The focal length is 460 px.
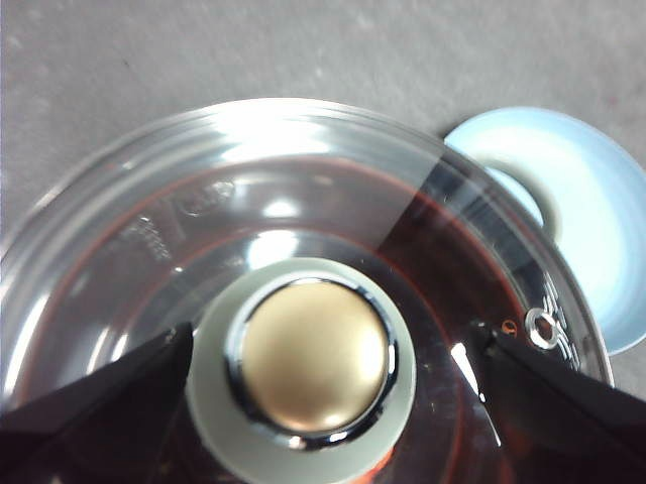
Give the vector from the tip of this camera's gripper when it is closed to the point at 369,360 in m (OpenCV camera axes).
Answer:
(0.009, 0.001, -0.006)

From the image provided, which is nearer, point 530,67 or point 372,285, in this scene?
point 372,285

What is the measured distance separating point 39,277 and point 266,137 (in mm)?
108

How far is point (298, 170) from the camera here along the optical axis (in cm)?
21.2

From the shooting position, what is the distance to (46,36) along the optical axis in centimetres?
36.6

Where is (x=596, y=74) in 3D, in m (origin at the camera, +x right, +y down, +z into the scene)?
(0.246, -0.157, 0.427)

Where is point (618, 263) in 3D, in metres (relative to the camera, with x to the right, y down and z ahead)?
(0.221, 0.016, 0.354)

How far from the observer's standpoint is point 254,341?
11.7 cm

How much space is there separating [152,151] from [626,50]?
462 mm

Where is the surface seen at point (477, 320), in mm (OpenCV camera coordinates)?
(64, 34, 199)

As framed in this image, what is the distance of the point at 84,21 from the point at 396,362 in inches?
15.62

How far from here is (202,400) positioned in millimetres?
124

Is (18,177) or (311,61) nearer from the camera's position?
(18,177)

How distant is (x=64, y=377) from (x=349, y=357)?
138mm

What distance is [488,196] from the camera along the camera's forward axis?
202mm

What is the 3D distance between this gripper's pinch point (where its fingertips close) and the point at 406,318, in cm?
9.8

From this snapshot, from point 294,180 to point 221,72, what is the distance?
20.7cm

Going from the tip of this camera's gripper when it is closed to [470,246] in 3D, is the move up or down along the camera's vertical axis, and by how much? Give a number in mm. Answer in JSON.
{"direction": "up", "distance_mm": 28}

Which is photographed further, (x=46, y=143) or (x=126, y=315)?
(x=46, y=143)

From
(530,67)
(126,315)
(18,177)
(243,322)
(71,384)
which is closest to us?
(71,384)

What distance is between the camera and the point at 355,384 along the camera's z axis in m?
0.114

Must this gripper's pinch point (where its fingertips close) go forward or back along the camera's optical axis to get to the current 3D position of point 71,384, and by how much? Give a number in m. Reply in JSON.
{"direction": "back", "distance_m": 0.030}

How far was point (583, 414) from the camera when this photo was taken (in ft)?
0.270

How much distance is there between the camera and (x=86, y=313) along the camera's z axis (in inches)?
7.78

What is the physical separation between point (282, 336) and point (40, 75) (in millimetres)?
351

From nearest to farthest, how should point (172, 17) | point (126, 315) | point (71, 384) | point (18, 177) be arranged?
point (71, 384) < point (126, 315) < point (18, 177) < point (172, 17)

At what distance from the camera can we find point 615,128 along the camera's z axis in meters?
0.407
